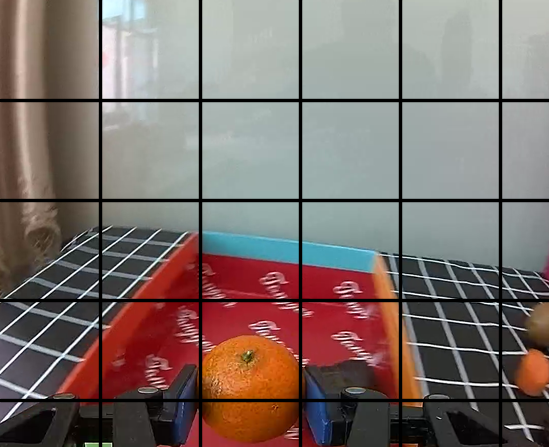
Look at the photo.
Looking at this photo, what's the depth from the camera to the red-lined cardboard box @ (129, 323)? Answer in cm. 21.7 cm.
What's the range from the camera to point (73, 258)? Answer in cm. 41.0 cm.
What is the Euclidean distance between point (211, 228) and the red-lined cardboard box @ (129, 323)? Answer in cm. 34.8 cm.
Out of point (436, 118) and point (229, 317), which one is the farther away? Point (436, 118).
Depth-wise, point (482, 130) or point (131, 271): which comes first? Point (131, 271).
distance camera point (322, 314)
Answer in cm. 33.3 cm.
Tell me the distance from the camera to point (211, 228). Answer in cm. 56.1 cm.
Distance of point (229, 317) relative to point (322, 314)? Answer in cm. 8.4 cm.
